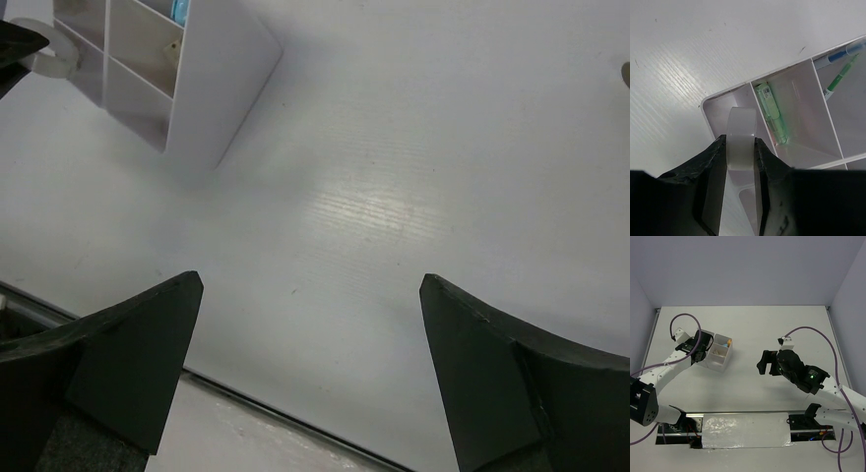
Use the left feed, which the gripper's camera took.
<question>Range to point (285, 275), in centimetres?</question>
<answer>It's about 36.0 centimetres away.</answer>
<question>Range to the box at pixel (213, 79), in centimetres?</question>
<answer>It's about 32.1 centimetres away.</answer>
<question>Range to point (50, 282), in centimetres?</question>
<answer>It's about 48.3 centimetres away.</answer>
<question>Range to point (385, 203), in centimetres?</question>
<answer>It's about 33.0 centimetres away.</answer>
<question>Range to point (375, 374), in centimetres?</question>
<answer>It's about 32.3 centimetres away.</answer>
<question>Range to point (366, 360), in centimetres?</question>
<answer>It's about 32.7 centimetres away.</answer>
